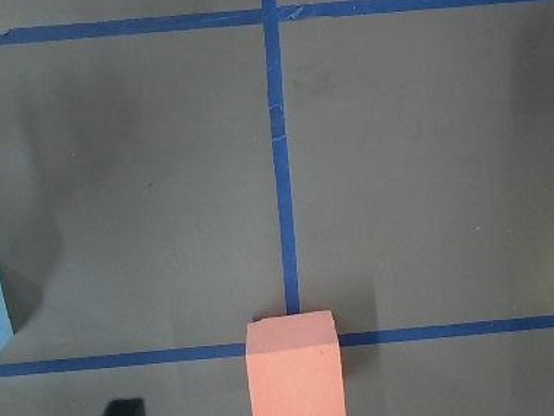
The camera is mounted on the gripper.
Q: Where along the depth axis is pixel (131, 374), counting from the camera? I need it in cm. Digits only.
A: 51.4
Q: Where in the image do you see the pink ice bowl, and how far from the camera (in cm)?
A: no pink ice bowl visible
